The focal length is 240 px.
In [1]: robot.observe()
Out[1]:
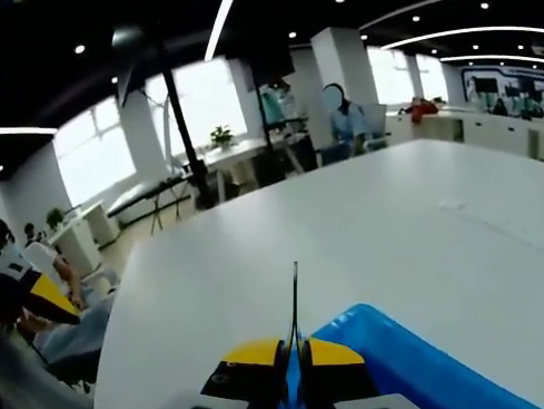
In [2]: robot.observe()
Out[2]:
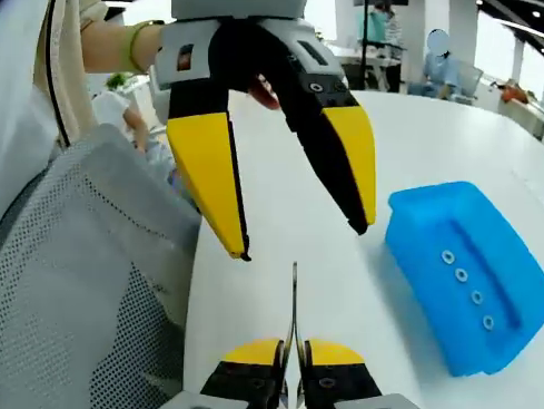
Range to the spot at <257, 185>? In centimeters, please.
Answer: 30 centimeters, roughly.
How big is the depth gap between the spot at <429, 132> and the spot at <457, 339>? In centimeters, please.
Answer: About 30 centimeters further away.
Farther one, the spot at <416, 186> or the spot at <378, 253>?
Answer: My answer is the spot at <416, 186>.
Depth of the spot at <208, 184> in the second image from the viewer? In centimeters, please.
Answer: The depth is 7 centimeters.
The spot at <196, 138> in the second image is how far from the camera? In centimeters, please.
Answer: Looks like 7 centimeters.
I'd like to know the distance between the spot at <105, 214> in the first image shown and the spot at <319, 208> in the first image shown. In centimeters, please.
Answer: 399 centimeters
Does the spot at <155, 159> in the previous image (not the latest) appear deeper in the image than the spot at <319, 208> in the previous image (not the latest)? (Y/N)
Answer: Y
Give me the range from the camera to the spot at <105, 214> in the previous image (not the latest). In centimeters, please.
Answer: 320 centimeters from the camera.
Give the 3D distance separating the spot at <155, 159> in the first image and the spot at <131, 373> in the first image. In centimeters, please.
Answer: Close to 419 centimeters.
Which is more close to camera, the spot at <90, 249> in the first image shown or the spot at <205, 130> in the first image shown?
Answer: The spot at <90, 249> in the first image shown is nearer the lens.
